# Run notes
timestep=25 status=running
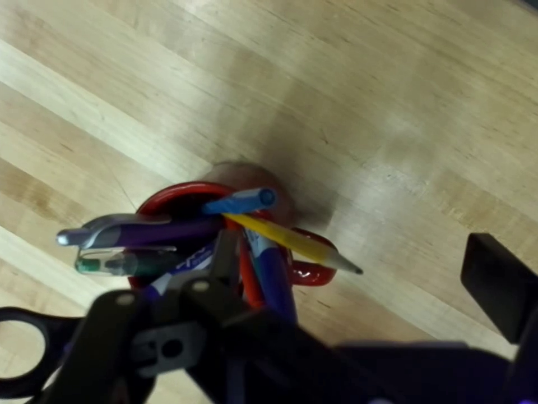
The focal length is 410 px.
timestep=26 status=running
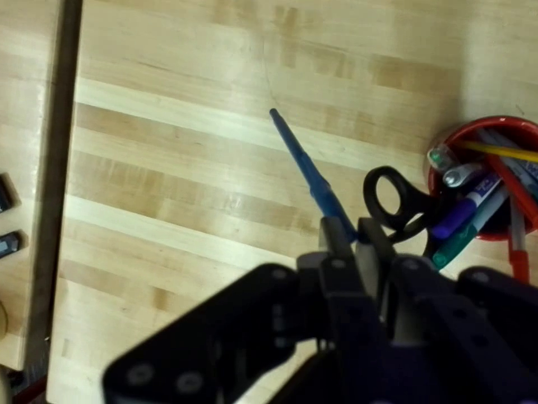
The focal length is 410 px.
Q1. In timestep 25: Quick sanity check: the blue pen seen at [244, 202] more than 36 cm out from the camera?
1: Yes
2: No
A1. 2

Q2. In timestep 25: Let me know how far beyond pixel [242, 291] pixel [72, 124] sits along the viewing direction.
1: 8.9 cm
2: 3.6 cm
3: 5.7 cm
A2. 1

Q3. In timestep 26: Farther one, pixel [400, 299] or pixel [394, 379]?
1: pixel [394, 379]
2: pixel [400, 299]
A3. 2

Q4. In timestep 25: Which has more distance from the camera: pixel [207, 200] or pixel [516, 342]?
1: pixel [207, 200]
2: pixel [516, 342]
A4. 1

